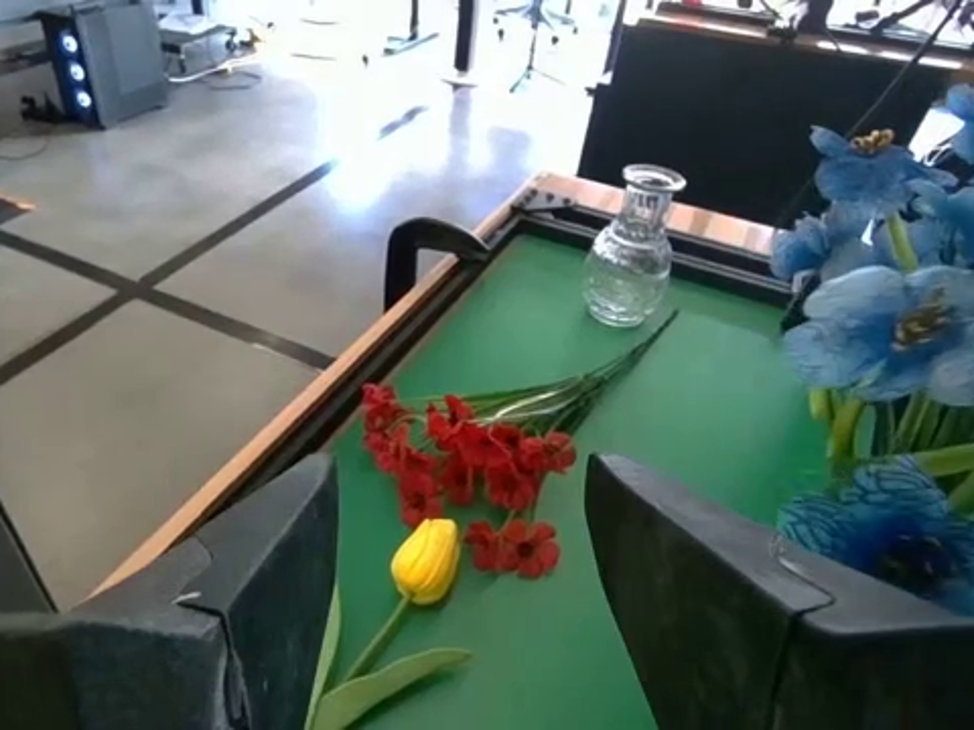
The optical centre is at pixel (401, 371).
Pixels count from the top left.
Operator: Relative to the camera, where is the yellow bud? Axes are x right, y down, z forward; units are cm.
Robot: (1.4, 10.6, 37.2)
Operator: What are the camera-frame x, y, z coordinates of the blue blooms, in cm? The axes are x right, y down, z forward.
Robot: (9.1, -0.7, 11.6)
